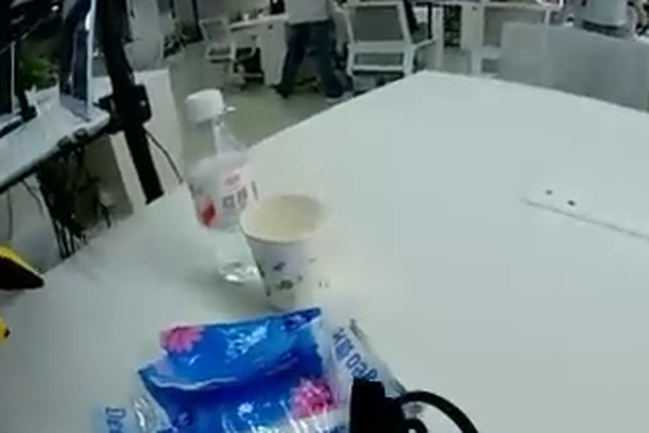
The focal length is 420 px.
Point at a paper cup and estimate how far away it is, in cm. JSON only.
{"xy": [284, 225], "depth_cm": 33.4}
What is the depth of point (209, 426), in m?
0.242
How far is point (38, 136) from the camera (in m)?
0.438
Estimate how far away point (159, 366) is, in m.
0.262
